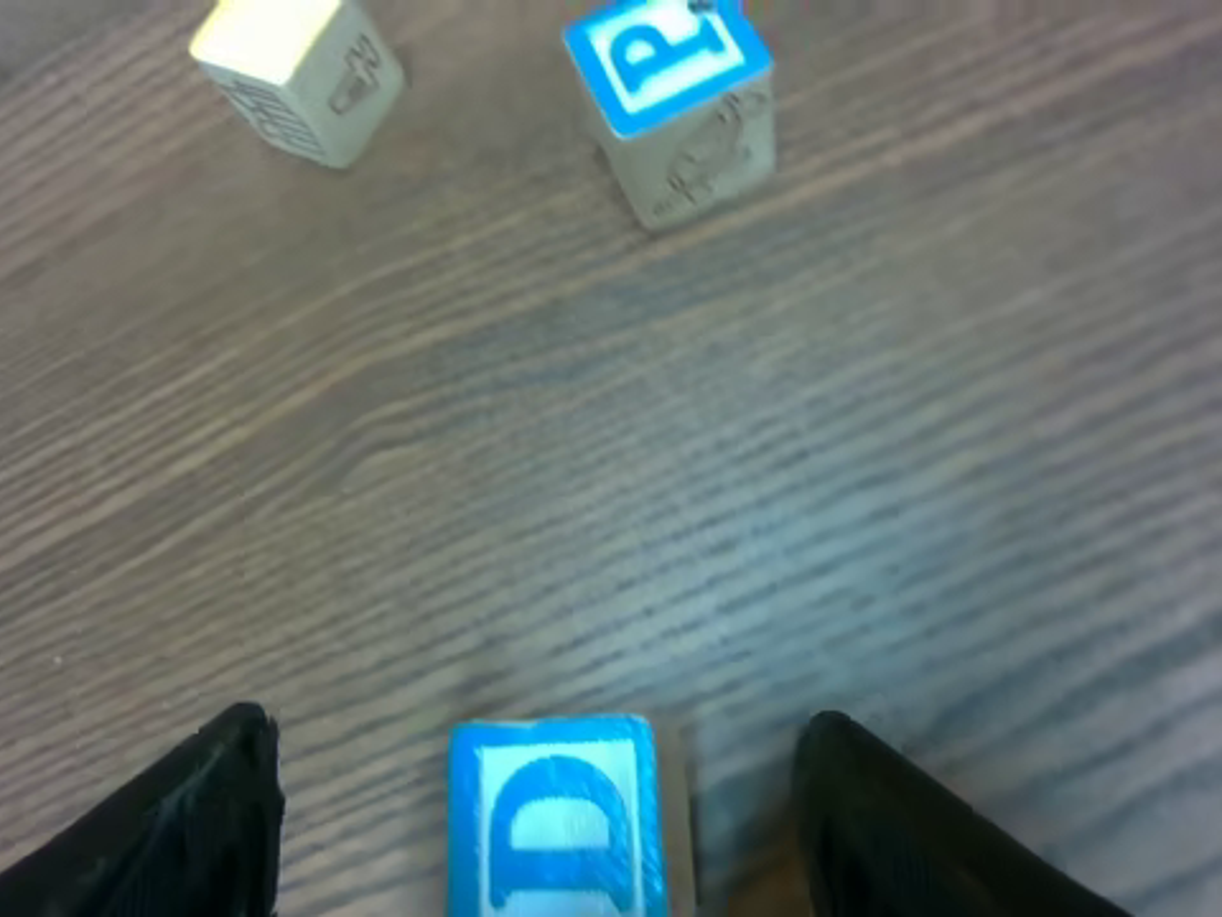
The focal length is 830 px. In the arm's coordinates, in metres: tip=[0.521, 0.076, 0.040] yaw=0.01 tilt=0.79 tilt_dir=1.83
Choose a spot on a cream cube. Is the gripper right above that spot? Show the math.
Cream cube: at (301, 64)
Going straight down, the gripper lands at: (589, 755)
Error right in the picture ≈ -0.063 m
Error up in the picture ≈ 0.137 m
Picture right, in the arm's axes = (cos(yaw), sin(yaw)) = (cos(0.01), sin(0.01)) = (1.000, 0.010)
Picture up, in the arm's axes = (-sin(yaw), cos(yaw)) = (-0.010, 1.000)
Move = error right · picture right + error up · picture up = -0.063 · (1.000, 0.010) + 0.137 · (-0.010, 1.000) = (-0.064, 0.136) m
Target = tip + move = (0.521, 0.076) + (-0.064, 0.136) = (0.457, 0.212) m
Distance to move = √((-0.064)² + 0.136²) = 0.150 m
Lined up (within 0.02 m)? 0.150 ≥ 0.02, so no
